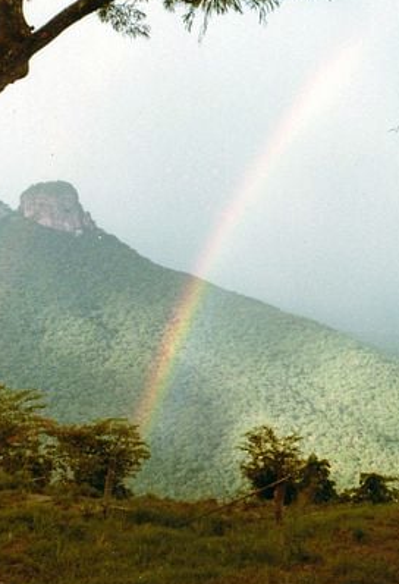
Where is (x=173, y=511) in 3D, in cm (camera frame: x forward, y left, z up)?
(806, 37, -314)

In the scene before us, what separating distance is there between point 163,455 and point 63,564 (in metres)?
47.2

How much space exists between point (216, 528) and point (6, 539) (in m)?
2.74

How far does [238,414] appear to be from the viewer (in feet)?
222

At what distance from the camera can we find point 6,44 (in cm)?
541

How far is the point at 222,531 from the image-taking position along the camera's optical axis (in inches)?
299

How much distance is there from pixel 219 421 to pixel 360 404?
63.8 feet

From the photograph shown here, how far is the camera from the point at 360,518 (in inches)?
345

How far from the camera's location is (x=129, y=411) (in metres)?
64.4

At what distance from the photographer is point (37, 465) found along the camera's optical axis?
1248cm

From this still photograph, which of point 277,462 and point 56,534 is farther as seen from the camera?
point 277,462

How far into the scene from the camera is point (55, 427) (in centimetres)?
1230

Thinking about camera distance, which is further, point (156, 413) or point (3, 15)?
point (156, 413)

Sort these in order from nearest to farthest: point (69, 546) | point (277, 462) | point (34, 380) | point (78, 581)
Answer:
point (78, 581)
point (69, 546)
point (277, 462)
point (34, 380)

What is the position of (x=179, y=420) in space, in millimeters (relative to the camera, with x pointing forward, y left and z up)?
(66093, 2322, -14978)

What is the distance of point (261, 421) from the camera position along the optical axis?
64434 mm

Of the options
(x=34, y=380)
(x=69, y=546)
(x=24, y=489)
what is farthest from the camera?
(x=34, y=380)

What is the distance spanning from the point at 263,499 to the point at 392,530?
17.2ft

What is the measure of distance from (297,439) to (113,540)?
7591mm

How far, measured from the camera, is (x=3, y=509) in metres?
7.86

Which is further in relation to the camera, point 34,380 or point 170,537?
point 34,380

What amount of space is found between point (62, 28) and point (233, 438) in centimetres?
5602

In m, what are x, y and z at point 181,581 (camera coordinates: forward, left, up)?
(5.31, 0.17, -2.75)
